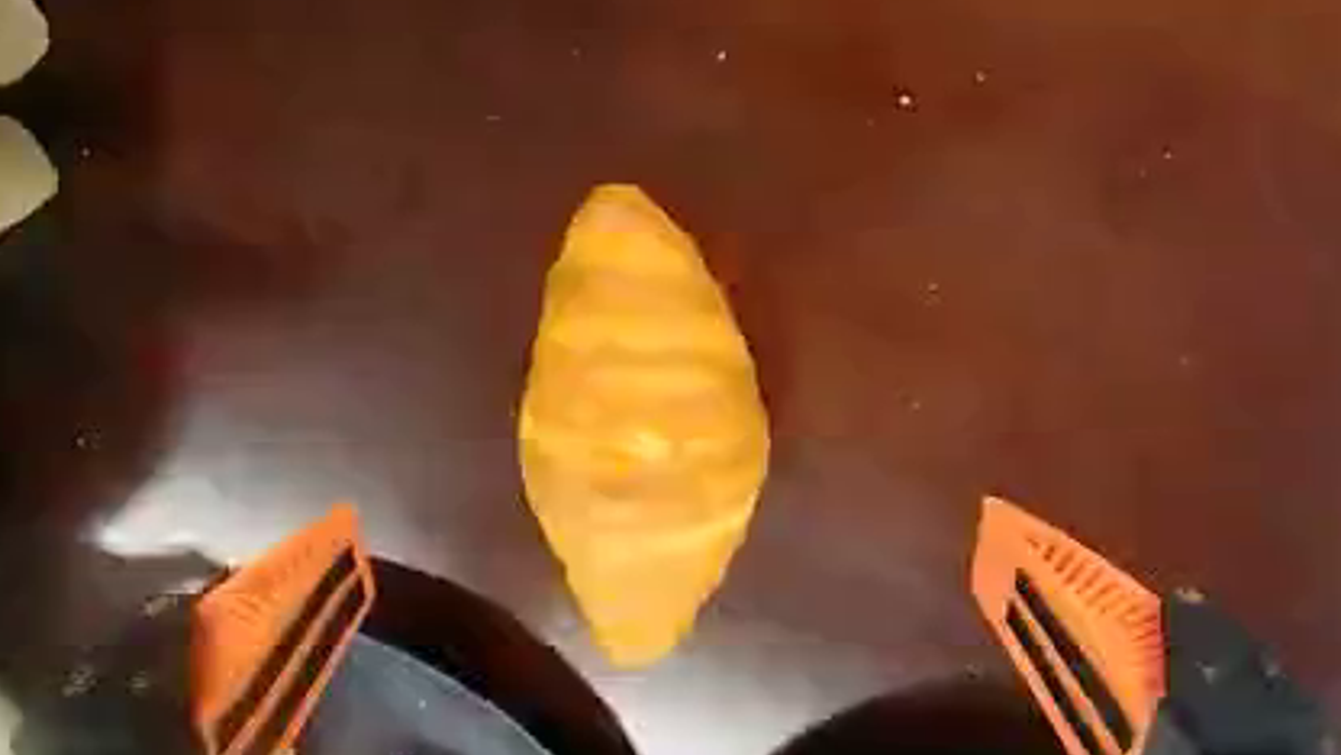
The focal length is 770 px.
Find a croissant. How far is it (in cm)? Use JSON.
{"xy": [646, 433], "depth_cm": 18.7}
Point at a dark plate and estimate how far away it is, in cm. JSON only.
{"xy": [394, 714], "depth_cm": 28.8}
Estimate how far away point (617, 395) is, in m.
0.188
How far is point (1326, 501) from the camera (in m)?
0.200
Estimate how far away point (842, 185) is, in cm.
20.0
